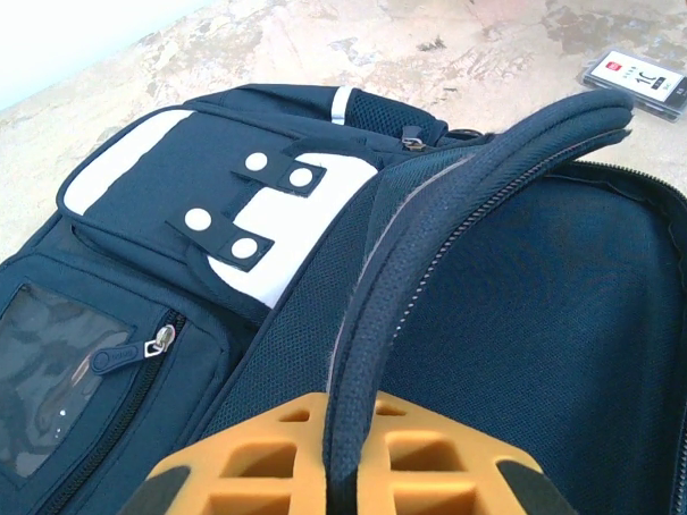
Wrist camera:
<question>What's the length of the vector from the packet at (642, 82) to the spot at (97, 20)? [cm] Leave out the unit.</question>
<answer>57.3</answer>
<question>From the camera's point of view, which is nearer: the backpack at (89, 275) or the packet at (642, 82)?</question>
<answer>backpack</answer>
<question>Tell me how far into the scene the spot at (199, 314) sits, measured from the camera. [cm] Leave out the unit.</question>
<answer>21.2</answer>
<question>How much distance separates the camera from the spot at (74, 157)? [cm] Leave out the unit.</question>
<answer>41.1</answer>
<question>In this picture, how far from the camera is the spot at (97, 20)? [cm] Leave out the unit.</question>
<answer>48.4</answer>
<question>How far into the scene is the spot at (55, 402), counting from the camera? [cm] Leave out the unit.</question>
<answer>20.4</answer>
